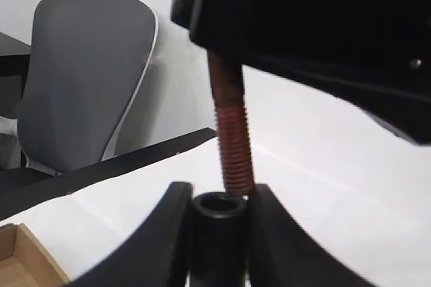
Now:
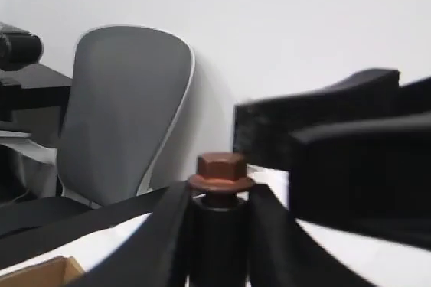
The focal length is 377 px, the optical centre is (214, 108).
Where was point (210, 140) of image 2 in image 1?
[176, 107]
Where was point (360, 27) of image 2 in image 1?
out of view
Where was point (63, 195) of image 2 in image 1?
[27, 166]
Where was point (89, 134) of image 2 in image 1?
[51, 103]
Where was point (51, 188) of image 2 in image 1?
[16, 160]
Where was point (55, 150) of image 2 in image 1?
[16, 120]
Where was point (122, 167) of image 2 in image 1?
[86, 135]
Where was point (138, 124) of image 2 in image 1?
[101, 91]
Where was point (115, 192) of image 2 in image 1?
[80, 161]
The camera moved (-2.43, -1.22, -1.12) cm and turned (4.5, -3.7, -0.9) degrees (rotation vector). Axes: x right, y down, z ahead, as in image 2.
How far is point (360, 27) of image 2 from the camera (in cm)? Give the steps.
Match in image 1: out of view, so can't triangulate
Depth: about 66.3 cm
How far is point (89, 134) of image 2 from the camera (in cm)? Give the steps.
Match in image 1: (51, 103)
Lens distortion: small
Without the rotation = (51, 103) rotated by (-4.5, 3.7, 0.9) degrees = (79, 130)
Parallax in x = 79 - 89 = -10 px
Pixels from centre = 79 - 214 = -135 px
Depth = (focal length * move right - pixels from centre * move ahead) / parallax = (377 * (-2.43) - (-135) * (-1.12)) / (-10) = (-916.11 - 151.2) / (-10) = -1067.31 / (-10) = 106.7 cm
